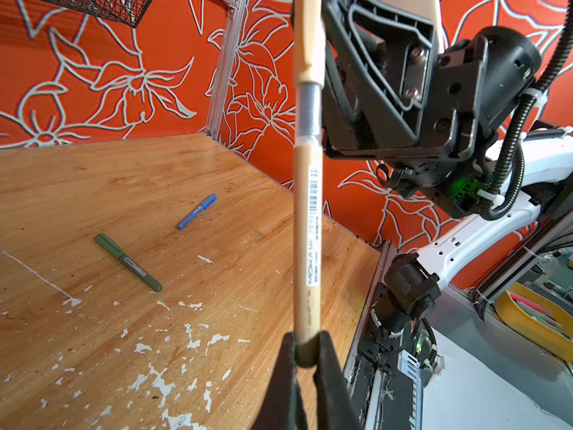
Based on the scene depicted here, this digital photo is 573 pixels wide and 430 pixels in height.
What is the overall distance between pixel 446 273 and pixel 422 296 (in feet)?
0.174

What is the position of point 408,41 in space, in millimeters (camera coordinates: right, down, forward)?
(65, -87, 121)

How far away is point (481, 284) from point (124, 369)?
0.811 meters

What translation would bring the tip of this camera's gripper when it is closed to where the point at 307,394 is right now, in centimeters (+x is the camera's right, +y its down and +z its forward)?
(2.3, 18.4, 24.5)

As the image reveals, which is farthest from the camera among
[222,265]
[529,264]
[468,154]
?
[529,264]

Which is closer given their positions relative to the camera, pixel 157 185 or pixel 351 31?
pixel 351 31

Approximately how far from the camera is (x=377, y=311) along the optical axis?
46.4cm

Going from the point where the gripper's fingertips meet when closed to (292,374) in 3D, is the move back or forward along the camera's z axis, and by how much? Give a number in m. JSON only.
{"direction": "back", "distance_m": 0.021}

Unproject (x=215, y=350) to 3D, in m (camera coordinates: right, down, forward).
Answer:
(-0.096, 0.173, 0.346)

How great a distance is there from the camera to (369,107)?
11.8 cm

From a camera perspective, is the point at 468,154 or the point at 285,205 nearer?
the point at 468,154

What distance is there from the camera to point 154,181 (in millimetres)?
581

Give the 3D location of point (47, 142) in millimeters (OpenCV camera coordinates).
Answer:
(-519, -149, 569)

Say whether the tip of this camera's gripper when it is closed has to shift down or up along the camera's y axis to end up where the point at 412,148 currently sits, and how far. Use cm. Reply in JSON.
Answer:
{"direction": "up", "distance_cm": 8.3}

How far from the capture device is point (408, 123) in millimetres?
123

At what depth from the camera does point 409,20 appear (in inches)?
4.47

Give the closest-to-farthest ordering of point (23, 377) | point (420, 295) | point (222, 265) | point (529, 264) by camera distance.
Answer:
point (23, 377)
point (420, 295)
point (222, 265)
point (529, 264)

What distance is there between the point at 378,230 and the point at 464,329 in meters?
0.321

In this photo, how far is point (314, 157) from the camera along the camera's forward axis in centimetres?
9.0

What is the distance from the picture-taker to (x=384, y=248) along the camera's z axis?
71.6cm

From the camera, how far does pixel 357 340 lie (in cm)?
43.7

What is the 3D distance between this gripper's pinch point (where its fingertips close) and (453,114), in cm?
13.2

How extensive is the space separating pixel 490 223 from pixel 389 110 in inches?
14.50

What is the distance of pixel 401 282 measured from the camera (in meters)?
0.403

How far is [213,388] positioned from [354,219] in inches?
23.48

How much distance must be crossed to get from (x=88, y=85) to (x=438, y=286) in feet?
2.661

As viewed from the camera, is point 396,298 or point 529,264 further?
point 529,264
